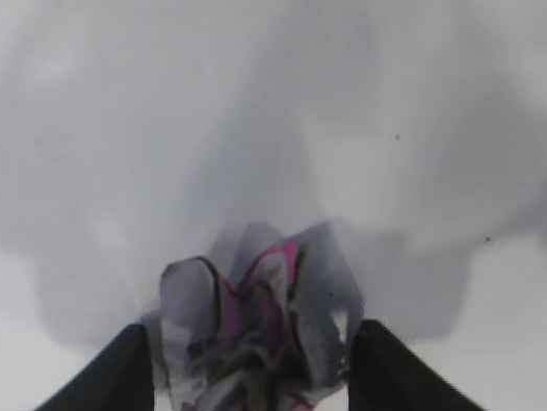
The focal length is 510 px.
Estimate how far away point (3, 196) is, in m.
0.112
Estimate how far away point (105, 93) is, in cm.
10.6
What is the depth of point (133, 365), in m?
0.101
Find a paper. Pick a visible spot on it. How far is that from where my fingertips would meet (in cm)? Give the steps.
Where the fingertips would meet: pixel (247, 337), depth ≈ 12.1 cm
Paper: pixel (252, 366), depth ≈ 9.6 cm
Ahead = object depth − fingertip depth = 9.6 − 12.1 = -2.5 cm
Right of the fingertips ≈ 0.1 cm
Down from the fingertips ≈ 0.0 cm
Total distance = √(ahead² + right² + down²) = √((-2.5)² + 0.1² + 0.0²) = 2.5 cm
